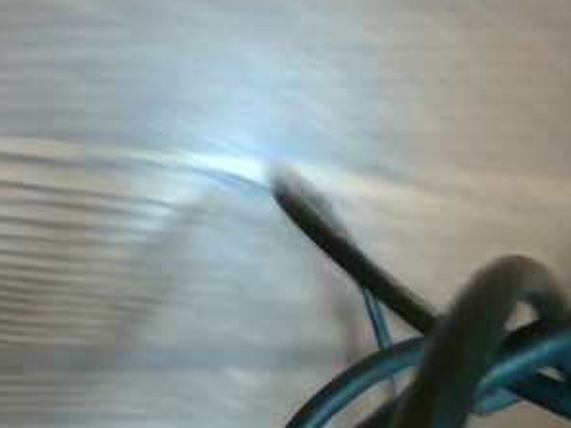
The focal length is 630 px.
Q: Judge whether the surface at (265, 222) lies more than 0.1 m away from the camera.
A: yes
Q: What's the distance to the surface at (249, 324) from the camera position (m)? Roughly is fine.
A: Along the camera's viewing axis, the surface at (249, 324) is 0.24 m out.
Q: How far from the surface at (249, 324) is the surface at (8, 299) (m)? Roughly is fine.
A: The actual distance between the surface at (8, 299) and the surface at (249, 324) is close to 0.09 m.
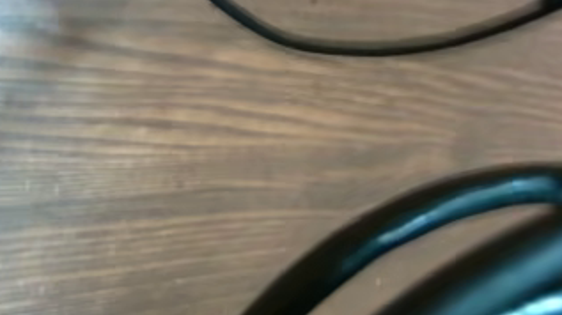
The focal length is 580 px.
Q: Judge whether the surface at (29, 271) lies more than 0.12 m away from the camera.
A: yes
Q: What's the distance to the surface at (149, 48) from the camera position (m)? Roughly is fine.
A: Along the camera's viewing axis, the surface at (149, 48) is 0.26 m out.
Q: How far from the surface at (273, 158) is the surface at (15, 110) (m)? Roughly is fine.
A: The actual distance between the surface at (15, 110) and the surface at (273, 158) is close to 0.14 m.
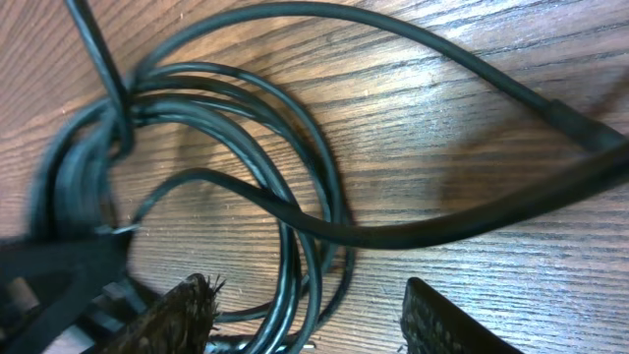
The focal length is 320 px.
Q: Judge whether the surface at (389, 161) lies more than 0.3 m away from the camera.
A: no
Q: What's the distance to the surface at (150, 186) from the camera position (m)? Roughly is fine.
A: Along the camera's viewing axis, the surface at (150, 186) is 0.20 m out.
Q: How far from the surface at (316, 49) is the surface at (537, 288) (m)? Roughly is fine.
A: The actual distance between the surface at (537, 288) and the surface at (316, 49) is close to 0.12 m.
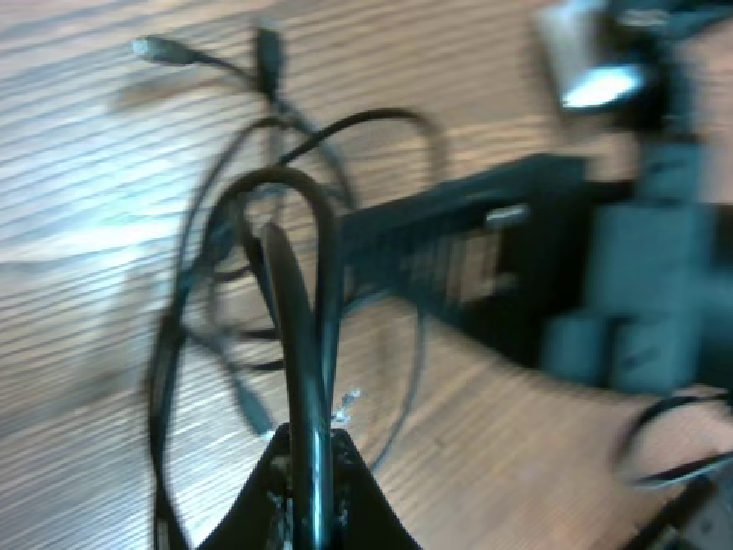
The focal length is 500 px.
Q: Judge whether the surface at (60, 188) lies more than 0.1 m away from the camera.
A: yes
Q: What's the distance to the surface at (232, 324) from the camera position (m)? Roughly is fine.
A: Along the camera's viewing axis, the surface at (232, 324) is 0.27 m out.
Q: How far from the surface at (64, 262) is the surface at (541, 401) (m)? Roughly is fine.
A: The actual distance between the surface at (541, 401) and the surface at (64, 262) is close to 0.34 m.
